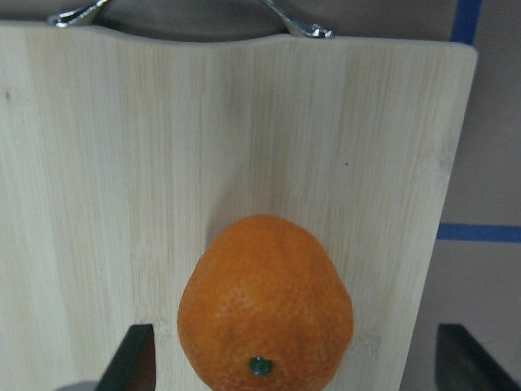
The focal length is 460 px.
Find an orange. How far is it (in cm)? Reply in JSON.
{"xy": [264, 311], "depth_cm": 16.8}
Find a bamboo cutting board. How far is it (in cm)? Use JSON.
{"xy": [97, 152], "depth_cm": 21.3}
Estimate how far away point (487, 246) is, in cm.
23.7
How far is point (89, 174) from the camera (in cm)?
21.7
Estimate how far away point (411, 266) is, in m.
0.231
